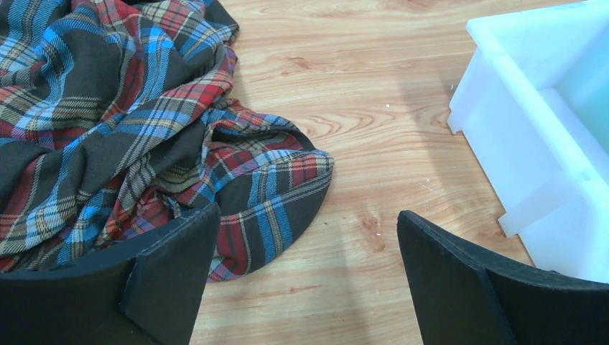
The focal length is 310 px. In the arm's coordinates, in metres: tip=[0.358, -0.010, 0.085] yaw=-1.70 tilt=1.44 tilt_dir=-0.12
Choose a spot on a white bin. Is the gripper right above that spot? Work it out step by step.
White bin: pixel (529, 103)
Where the gripper would land: (316, 260)
Gap right in the picture ≈ 0.122 m
Gap up in the picture ≈ 0.062 m
Picture right, in the arm's axes = (cos(yaw), sin(yaw)) = (cos(-1.70), sin(-1.70)) = (-0.129, -0.992)
Picture up, in the arm's axes = (-sin(yaw), cos(yaw)) = (0.992, -0.129)
Move = gap right * picture right + gap up * picture up = 0.122 * (-0.129, -0.992) + 0.062 * (0.992, -0.129) = (0.046, -0.129) m
New position = tip + move = (0.358, -0.010) + (0.046, -0.129) = (0.404, -0.139) m
Distance to move = sqrt(0.046^2 + (-0.129)^2) = 0.137 m
Lined up (within 0.02 m)? 0.137 >= 0.02, so no
